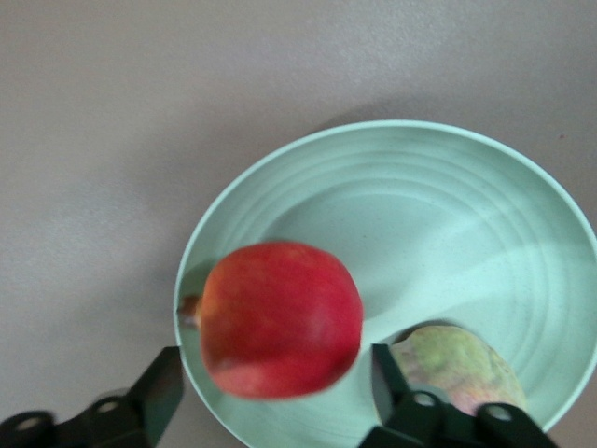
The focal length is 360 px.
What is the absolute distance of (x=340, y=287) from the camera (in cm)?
16.6

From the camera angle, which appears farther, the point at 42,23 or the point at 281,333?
the point at 42,23

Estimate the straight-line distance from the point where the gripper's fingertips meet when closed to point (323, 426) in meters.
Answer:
0.108

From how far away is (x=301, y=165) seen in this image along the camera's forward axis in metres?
0.182

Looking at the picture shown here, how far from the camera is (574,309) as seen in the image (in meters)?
0.184

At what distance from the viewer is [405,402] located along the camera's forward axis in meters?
0.108

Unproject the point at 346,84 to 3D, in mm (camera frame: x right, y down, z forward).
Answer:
(23, -69, 177)

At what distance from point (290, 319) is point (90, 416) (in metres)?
0.077

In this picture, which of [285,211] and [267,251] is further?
[285,211]

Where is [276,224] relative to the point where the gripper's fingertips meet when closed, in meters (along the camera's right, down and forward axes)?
(-0.003, -0.060, 0.036)

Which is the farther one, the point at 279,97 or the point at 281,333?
the point at 279,97

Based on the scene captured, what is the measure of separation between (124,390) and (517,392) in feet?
0.777

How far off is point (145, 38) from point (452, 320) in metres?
0.225

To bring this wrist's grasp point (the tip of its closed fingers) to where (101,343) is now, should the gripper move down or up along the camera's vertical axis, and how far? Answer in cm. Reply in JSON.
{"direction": "down", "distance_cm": 2.0}

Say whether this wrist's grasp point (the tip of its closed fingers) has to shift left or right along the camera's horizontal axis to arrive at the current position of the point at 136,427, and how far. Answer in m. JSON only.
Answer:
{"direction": "left", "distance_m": 0.032}

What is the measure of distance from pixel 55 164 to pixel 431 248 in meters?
0.216

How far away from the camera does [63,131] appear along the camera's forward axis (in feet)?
0.643

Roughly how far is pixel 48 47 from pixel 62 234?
10.4 centimetres

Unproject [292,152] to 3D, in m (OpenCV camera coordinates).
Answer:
(-0.004, -0.035, 0.176)

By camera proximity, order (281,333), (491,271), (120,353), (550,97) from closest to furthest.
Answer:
(281,333) < (550,97) < (491,271) < (120,353)

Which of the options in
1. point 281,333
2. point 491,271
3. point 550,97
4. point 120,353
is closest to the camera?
point 281,333

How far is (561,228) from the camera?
17.4cm

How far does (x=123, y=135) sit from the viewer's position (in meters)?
0.194

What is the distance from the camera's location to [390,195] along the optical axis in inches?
7.45

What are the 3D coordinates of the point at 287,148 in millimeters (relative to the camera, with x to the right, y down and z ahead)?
(-6, -35, 166)

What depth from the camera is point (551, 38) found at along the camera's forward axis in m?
0.164

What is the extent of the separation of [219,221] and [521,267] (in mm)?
163
